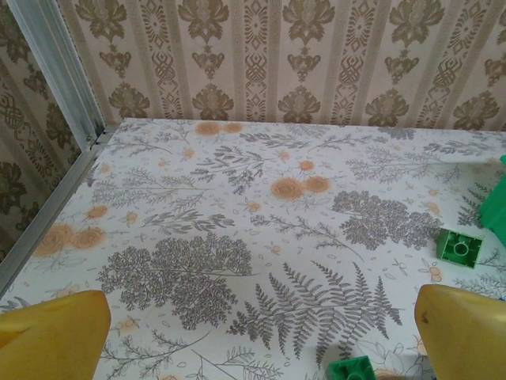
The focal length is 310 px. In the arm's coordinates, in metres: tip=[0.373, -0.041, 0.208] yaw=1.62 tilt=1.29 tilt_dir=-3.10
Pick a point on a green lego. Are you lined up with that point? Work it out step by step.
Green lego: at (458, 246)
Spot straight below the gripper: below the picture
Gap right in the picture ≈ 0.211 m
Gap up in the picture ≈ 0.152 m
Picture right, in the arm's axes = (cos(yaw), sin(yaw)) = (cos(1.62), sin(1.62)) = (-0.049, 0.999)
Picture up, in the arm's axes = (-sin(yaw), cos(yaw)) = (-0.999, -0.049)
Move = gap right × picture right + gap up × picture up = 0.211 × (-0.049, 0.999) + 0.152 × (-0.999, -0.049) = (-0.162, 0.203) m
New position = tip + move = (0.373, -0.041) + (-0.162, 0.203) = (0.211, 0.162) m
Distance to move = √((-0.162)² + 0.203²) = 0.260 m
Lined up (within 0.02 m)? 0.260 ≥ 0.02, so no
